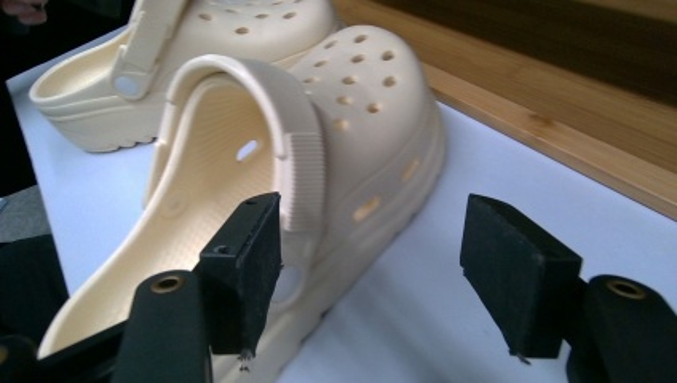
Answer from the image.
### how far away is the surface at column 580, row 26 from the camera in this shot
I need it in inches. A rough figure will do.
11

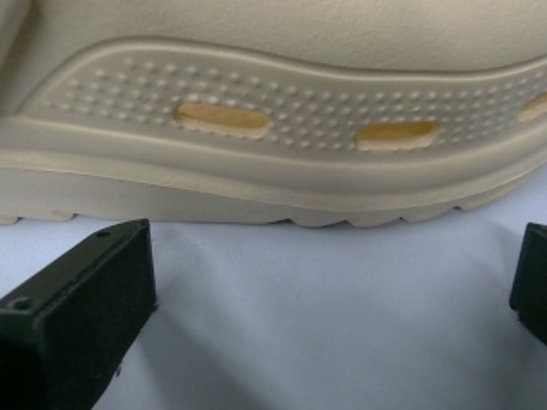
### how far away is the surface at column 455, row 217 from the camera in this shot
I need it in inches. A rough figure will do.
4

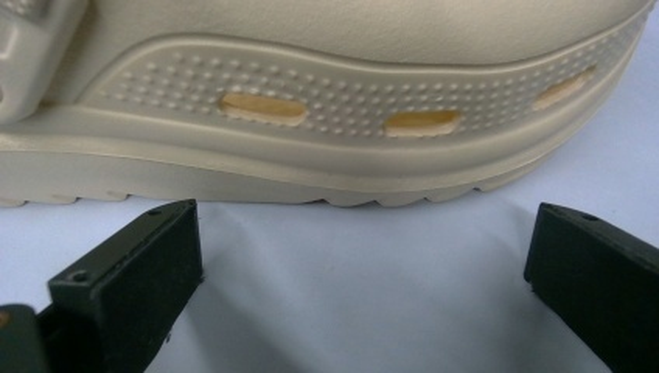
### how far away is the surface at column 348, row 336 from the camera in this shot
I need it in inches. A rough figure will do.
4

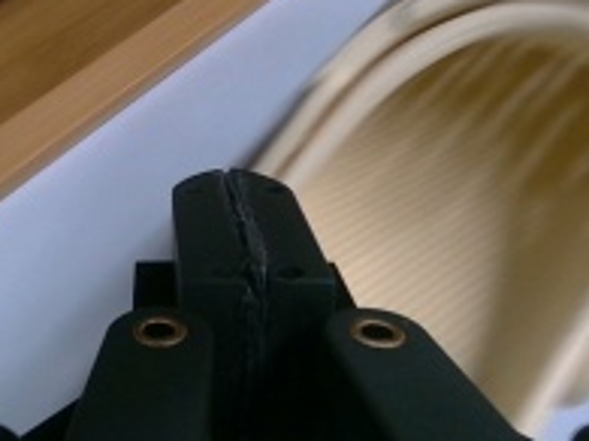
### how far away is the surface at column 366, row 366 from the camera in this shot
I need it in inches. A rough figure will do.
3

